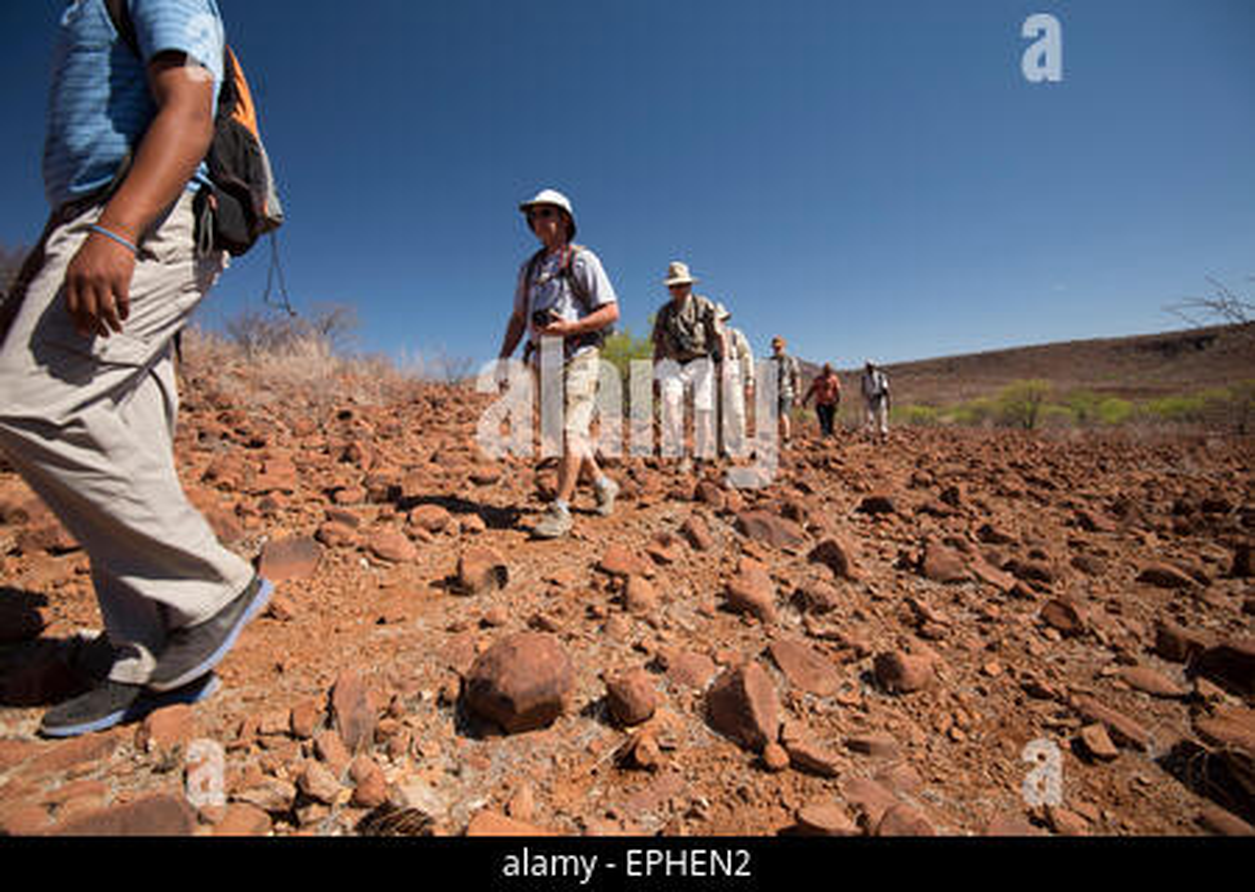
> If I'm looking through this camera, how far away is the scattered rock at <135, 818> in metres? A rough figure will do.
roughly 0.95 m
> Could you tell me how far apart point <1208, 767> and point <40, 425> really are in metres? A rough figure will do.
roughly 2.45 m
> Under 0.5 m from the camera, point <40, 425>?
no
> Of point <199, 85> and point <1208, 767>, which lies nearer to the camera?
point <199, 85>
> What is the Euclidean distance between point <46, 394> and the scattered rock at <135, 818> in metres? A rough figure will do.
roughly 0.76 m
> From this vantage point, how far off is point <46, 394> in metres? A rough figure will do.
roughly 1.07 m
